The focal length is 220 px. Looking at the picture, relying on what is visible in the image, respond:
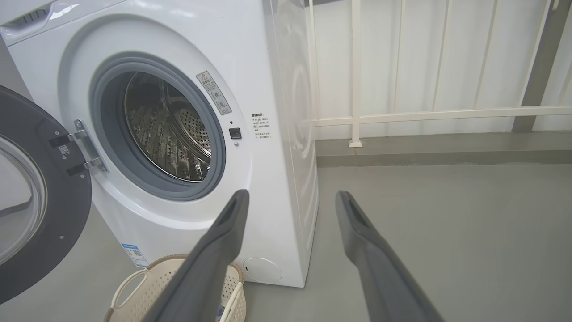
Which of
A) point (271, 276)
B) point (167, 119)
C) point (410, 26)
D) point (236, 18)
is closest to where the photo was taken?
point (236, 18)

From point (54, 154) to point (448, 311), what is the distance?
980mm

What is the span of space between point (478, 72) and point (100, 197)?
1589 mm

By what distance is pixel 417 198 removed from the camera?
35.56 inches

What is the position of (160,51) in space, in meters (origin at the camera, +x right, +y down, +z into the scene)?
(-0.222, -0.226, 0.388)

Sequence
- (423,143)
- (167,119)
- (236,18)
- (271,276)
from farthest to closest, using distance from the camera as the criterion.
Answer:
(423,143) > (167,119) > (271,276) > (236,18)

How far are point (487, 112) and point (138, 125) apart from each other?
4.899 ft

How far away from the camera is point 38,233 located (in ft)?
1.501

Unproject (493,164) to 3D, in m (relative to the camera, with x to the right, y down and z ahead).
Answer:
(0.999, -0.065, 1.025)

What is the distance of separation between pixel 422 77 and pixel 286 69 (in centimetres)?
101.4

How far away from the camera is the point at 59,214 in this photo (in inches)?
19.27

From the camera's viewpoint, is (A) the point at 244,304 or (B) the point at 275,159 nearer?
(B) the point at 275,159

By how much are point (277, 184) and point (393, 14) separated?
109.3cm

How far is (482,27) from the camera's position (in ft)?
3.029

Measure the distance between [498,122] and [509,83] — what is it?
239mm

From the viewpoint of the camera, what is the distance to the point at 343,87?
3.859 feet

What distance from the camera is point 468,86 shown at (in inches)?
41.10

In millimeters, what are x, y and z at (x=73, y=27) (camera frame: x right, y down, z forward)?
(-391, -279, 386)

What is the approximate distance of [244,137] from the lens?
433 millimetres

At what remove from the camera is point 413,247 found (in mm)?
690

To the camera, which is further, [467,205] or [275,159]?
[467,205]

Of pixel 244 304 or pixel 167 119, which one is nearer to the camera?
pixel 244 304

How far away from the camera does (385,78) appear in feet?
3.759
